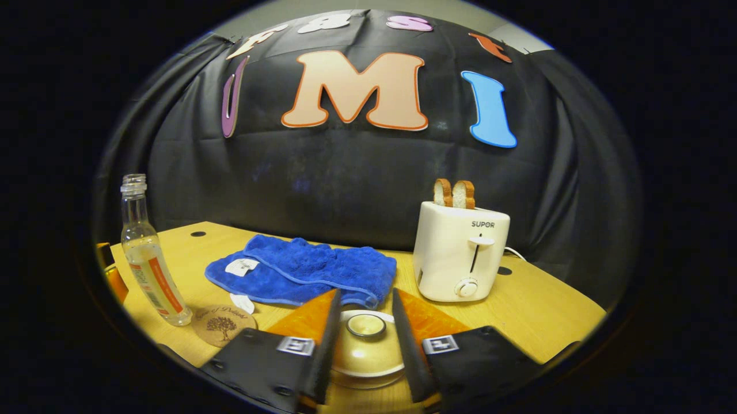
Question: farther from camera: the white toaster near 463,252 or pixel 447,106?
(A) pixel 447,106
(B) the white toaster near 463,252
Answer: A

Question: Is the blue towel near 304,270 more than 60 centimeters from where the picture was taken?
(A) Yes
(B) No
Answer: B

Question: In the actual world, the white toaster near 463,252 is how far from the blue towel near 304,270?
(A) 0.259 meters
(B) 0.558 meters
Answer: A

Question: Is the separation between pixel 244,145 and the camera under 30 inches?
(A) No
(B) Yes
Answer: B

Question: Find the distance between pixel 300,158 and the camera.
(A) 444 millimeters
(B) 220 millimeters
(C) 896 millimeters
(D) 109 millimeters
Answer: A

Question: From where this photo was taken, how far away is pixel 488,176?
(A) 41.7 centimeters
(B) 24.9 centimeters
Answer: A

